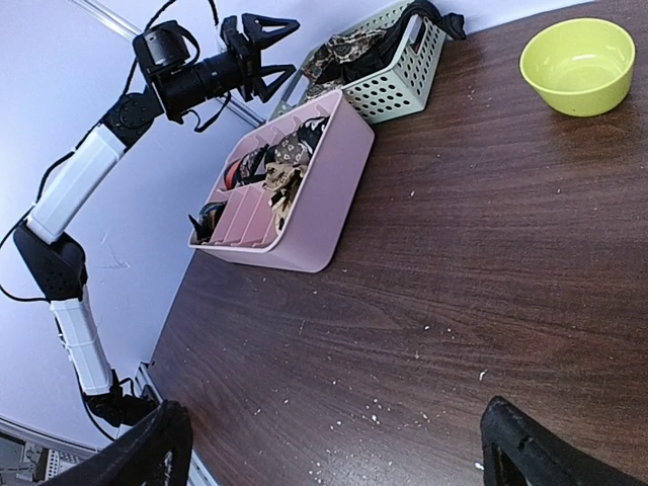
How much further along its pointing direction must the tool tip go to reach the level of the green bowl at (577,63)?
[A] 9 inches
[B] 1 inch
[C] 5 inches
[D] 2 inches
A
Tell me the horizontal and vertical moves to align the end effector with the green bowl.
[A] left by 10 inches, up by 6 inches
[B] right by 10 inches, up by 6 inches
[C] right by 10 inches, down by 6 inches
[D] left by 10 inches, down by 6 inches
B
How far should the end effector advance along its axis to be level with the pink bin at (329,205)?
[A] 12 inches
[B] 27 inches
A
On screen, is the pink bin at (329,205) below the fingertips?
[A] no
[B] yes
A
